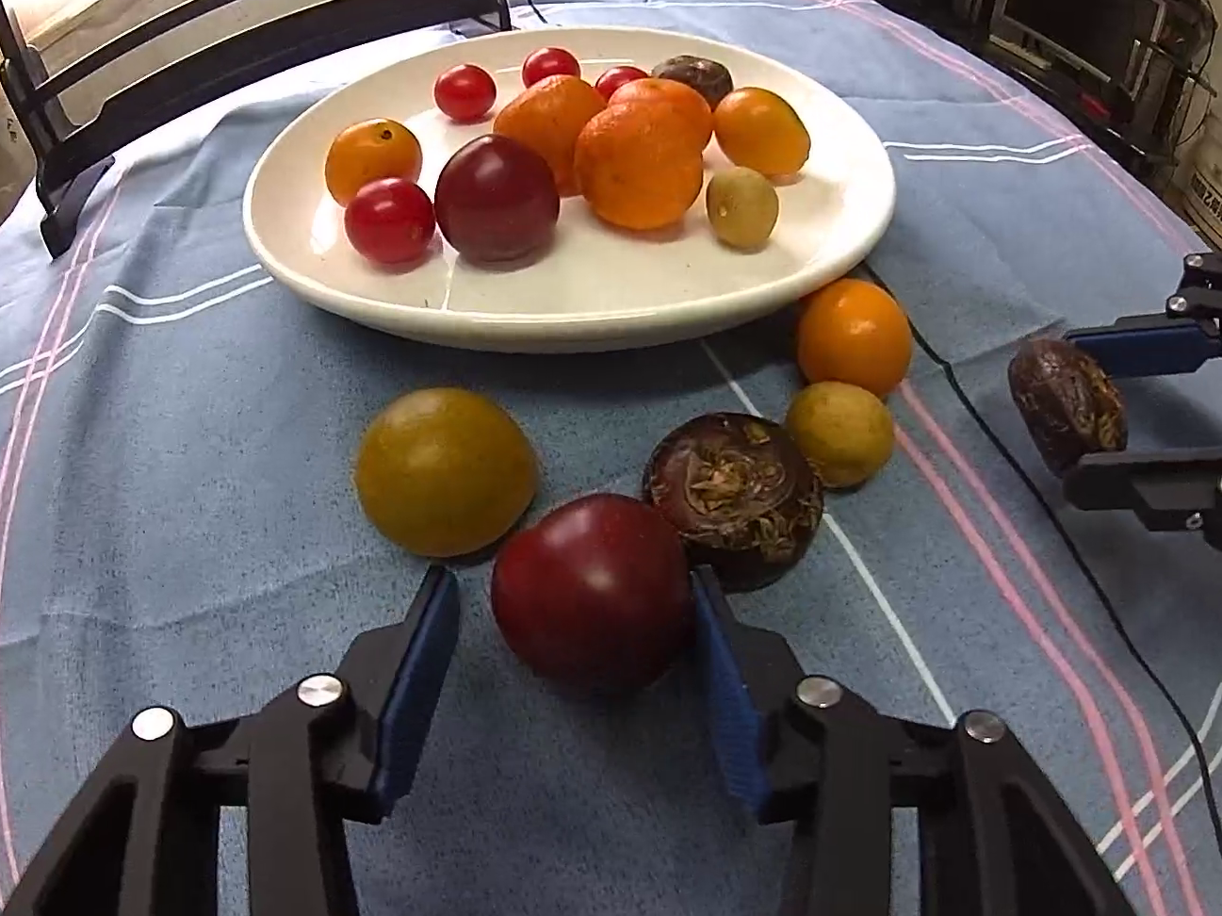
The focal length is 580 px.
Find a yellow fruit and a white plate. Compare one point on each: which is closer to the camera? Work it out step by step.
Yellow fruit: pixel (447, 470), depth ~ 11.5 cm
White plate: pixel (610, 287), depth ~ 17.6 cm
Comparison: 11.5 < 17.6
Closer to the camera: yellow fruit
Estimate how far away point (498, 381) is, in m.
0.164
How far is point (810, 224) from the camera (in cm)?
19.0
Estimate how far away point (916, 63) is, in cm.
33.7
